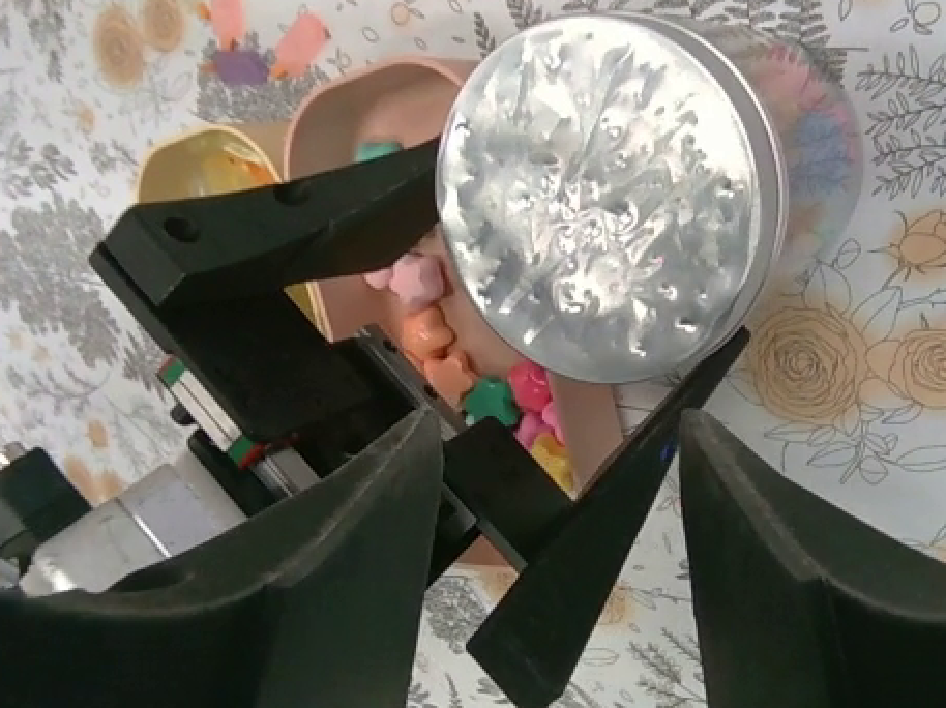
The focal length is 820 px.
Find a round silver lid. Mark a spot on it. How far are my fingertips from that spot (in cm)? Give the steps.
Where the fingertips would meet: at (558, 430), depth ≈ 14.9 cm
Round silver lid: at (603, 222), depth ≈ 18.2 cm
Forward = object depth − fingertip depth = 18.2 − 14.9 = 3.3 cm
Right of the fingertips ≈ 1.0 cm
Down from the fingertips ≈ -4.2 cm
Distance = √(forward² + right² + down²) = √(3.3² + 1.0² + (-4.2)²) = 5.4 cm
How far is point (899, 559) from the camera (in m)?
0.080
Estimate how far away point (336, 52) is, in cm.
33.6
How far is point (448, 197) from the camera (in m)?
0.203
